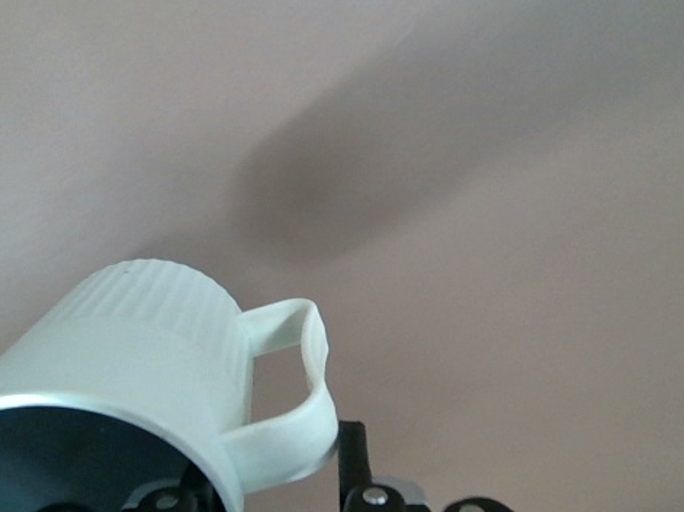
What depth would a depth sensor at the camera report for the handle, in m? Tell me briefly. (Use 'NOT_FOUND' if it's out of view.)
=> I'd say 0.348 metres.
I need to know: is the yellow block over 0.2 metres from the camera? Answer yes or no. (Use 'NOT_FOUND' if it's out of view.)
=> NOT_FOUND
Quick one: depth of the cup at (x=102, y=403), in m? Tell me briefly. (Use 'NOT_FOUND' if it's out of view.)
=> Somewhere near 0.118 metres.
